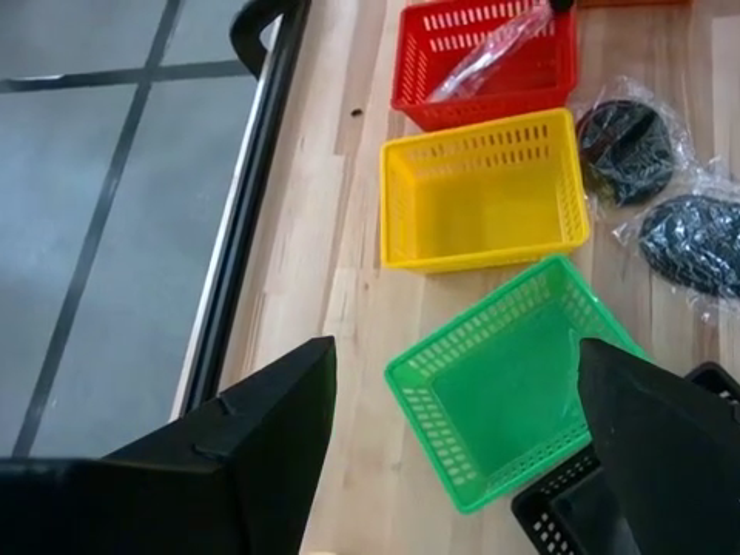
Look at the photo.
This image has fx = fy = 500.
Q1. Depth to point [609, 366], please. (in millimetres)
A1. 88 millimetres

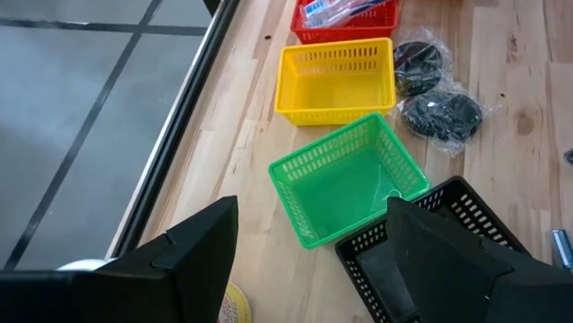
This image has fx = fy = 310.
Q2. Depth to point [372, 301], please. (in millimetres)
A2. 309 millimetres

